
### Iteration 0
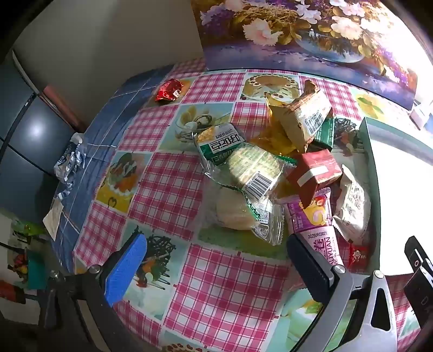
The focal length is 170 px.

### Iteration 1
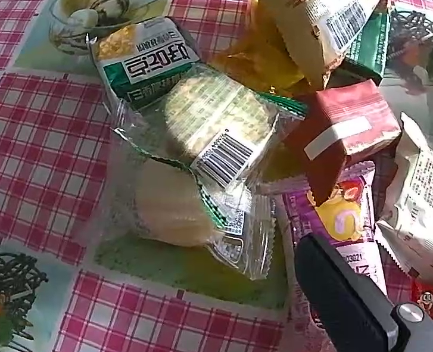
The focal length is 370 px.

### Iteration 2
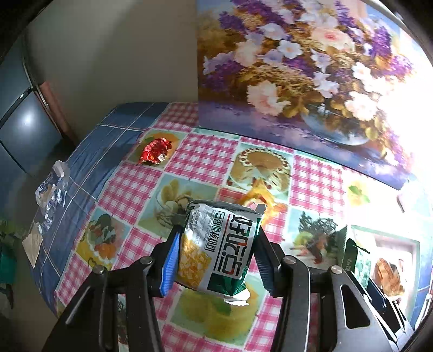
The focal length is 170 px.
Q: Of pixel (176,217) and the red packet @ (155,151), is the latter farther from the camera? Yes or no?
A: yes
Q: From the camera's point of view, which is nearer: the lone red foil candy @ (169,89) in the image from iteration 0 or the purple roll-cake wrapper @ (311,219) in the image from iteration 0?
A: That would be the purple roll-cake wrapper.
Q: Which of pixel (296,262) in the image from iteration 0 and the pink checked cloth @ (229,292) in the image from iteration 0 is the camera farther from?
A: I'd go with the pink checked cloth @ (229,292) in the image from iteration 0.
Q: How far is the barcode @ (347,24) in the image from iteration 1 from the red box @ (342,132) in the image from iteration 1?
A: About 6.2cm, straight-line.
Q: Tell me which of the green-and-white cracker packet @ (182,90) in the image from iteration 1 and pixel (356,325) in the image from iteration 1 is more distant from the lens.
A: The green-and-white cracker packet @ (182,90) in the image from iteration 1 lies farther out.
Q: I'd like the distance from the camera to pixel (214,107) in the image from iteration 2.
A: I'd estimate 34.1cm.
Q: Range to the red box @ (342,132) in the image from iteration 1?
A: Maybe 18.0cm.
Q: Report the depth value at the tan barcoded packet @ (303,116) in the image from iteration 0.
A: That's 15.5cm.
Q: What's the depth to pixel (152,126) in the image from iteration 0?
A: That's 31.8cm.
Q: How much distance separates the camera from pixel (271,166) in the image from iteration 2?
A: The depth is 31.1cm.
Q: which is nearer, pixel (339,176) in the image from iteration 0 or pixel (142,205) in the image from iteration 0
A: Pixel (339,176) in the image from iteration 0, I think.
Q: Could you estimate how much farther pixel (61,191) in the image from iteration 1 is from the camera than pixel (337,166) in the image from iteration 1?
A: It's 4.3cm farther away.
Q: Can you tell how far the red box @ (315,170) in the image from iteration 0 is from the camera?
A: The depth is 15.1cm.
